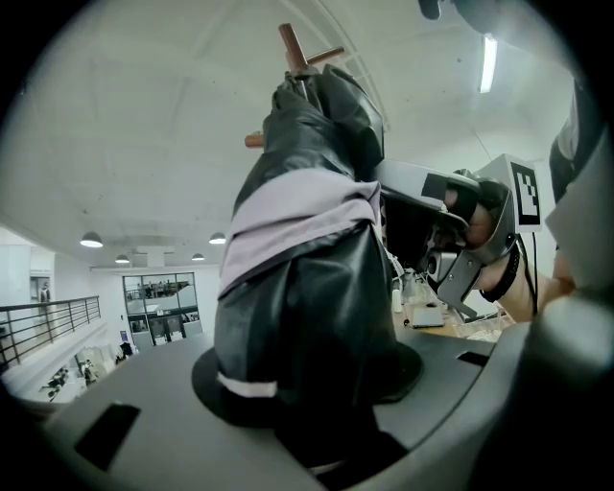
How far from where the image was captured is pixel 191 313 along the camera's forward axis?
533.3cm

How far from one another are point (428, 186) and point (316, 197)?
8.4 centimetres

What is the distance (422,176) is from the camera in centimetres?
8.3

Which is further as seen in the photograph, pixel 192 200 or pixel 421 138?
pixel 192 200

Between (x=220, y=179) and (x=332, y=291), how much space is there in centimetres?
366.8

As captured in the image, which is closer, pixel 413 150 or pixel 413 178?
pixel 413 178

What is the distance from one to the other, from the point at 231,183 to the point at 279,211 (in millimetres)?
3683

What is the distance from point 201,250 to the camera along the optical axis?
241.17 inches

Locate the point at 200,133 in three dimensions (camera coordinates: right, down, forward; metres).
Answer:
(-1.746, -1.843, 1.684)

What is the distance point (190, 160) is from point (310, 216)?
341.3 centimetres

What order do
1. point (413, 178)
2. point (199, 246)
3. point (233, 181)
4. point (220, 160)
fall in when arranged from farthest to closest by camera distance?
point (199, 246)
point (233, 181)
point (220, 160)
point (413, 178)

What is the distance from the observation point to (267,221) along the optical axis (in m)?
0.096

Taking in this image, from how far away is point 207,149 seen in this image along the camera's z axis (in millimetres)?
2011

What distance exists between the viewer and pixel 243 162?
8.399 feet

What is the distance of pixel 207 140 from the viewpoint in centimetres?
185.3

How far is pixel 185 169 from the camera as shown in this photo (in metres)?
2.219

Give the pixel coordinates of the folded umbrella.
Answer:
[298, 288]

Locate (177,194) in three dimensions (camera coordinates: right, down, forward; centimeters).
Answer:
(-315.5, -126.6, 270.8)
